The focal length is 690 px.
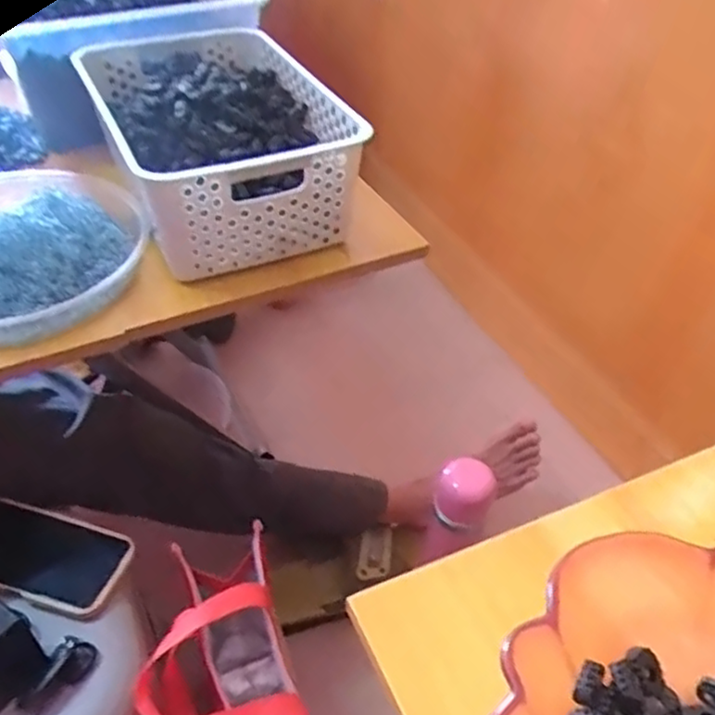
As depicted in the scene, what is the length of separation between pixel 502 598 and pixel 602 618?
66mm

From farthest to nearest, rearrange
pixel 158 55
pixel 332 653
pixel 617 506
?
pixel 332 653, pixel 158 55, pixel 617 506

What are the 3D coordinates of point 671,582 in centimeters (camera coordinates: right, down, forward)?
(16.9, 12.0, 37.1)

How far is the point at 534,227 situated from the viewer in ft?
4.730

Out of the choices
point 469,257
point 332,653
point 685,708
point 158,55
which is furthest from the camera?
point 469,257

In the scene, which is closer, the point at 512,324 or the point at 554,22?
the point at 554,22

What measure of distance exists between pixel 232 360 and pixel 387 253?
2.186ft

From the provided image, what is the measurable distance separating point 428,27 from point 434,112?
149 mm

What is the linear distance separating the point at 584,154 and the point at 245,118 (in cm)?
95.4

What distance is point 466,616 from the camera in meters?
0.415

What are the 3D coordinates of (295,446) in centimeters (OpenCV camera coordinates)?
(-11.6, 16.8, 130.1)

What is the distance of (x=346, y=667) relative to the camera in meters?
0.919

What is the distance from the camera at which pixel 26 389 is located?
2.511 ft

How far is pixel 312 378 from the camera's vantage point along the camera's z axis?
1.325 m

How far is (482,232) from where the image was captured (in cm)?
142.1

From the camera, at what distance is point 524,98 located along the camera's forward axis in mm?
1320

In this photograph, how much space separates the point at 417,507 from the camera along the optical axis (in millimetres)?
931

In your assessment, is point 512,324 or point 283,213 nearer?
point 283,213

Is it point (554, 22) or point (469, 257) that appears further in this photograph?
point (469, 257)

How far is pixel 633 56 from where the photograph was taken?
1329 mm

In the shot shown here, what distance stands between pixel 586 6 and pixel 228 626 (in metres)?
1.200

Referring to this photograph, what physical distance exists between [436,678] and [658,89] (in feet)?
4.307

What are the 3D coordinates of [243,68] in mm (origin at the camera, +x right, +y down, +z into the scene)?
(-120, -301, 723)
